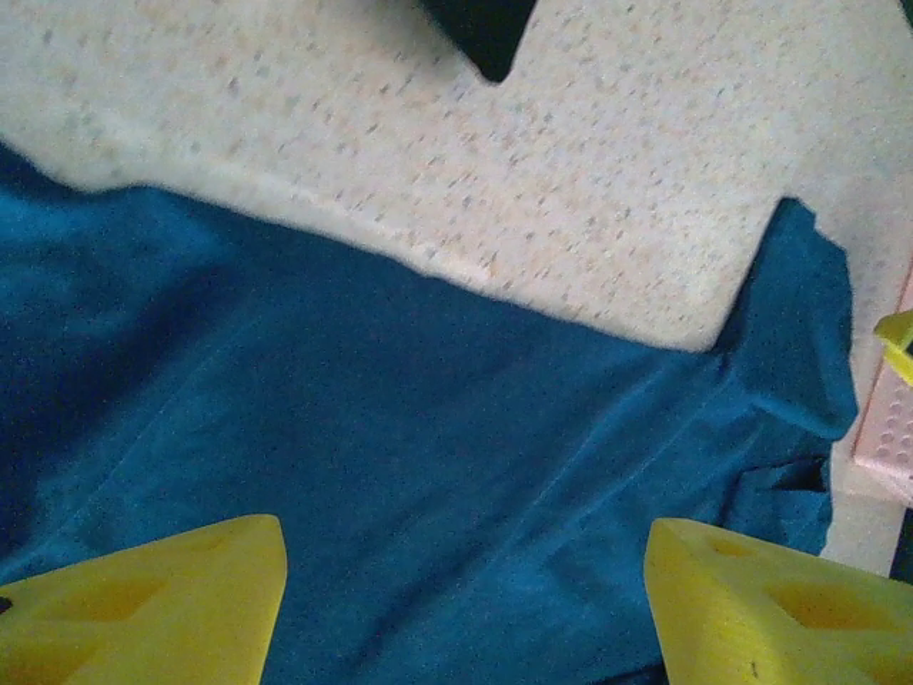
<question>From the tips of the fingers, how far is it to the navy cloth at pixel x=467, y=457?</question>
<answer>13.3 cm</answer>
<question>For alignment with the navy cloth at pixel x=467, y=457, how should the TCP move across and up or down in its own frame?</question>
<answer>right 0.1 cm; down 7.2 cm</answer>
